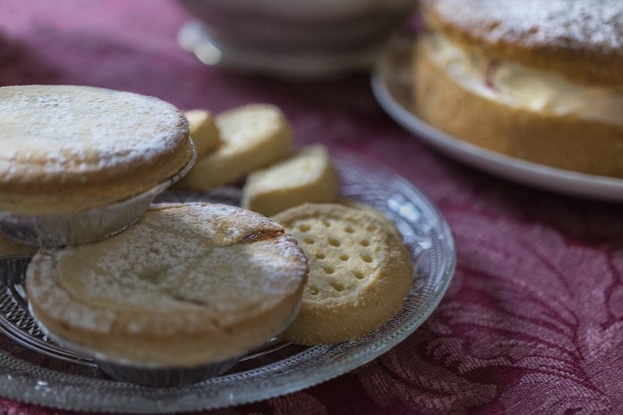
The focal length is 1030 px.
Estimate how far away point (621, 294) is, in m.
0.35
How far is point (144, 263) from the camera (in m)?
0.28
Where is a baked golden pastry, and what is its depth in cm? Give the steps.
Pixel: (171, 286)
Edge pixels: (31, 302), (305, 270)
Size in pixels = sqrt((305 - 31)**2 + (302 - 270)**2) = 276 px
Real size ~ 7.4 cm
Distance from the camera = focal length * real size / size in pixels = 1030 * 7.4 / 276 = 27.6 cm
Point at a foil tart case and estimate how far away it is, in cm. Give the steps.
Pixel: (160, 369)
Edge pixels: (50, 337), (276, 340)
Size in pixels = sqrt((276 - 50)**2 + (340 - 337)**2) = 226 px
Real size ~ 5.9 cm
Distance from the camera = focal length * real size / size in pixels = 1030 * 5.9 / 226 = 26.9 cm
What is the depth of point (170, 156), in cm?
29.3
